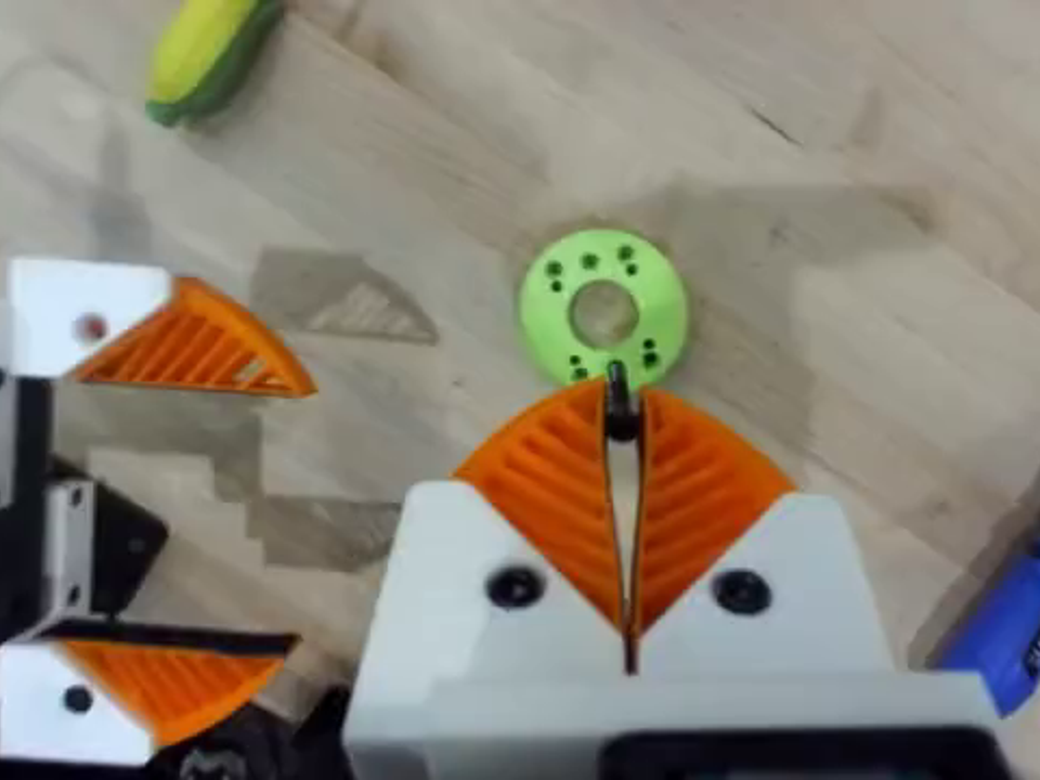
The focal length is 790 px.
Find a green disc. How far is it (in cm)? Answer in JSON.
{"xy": [599, 261], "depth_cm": 41.2}
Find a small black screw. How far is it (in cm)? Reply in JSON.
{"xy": [79, 700], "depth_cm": 27.7}
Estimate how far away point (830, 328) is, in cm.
42.9
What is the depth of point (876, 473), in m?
0.444
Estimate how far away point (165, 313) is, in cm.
26.7
